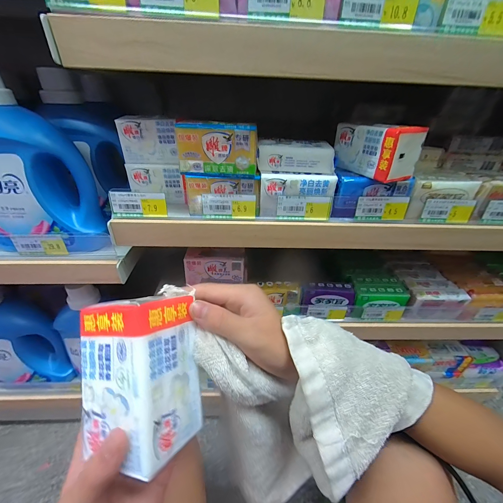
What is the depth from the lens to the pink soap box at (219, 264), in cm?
46.0
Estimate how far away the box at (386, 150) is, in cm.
36.4
